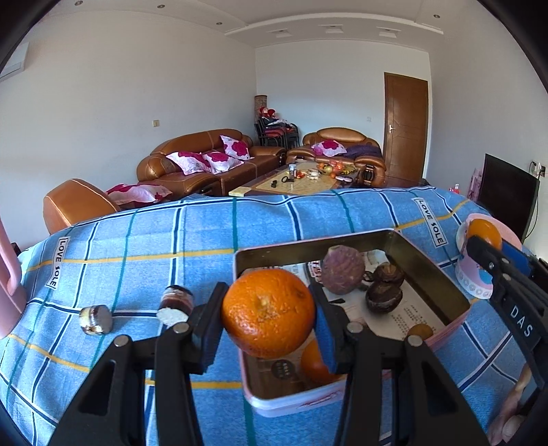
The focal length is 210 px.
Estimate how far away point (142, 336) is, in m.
0.17
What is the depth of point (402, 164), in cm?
332.3
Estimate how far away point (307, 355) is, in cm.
13.1
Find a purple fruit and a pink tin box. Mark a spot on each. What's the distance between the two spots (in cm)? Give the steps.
Purple fruit: pixel (343, 269), depth ≈ 18.4 cm
Pink tin box: pixel (295, 400), depth ≈ 8.8 cm
Gap across the image ≈ 8.0 cm
Depth gap = 18.4 - 8.8 = 9.6 cm
Total distance = √(gap across the image² + depth gap²) = √(8.0² + 9.6²) = 12.5 cm
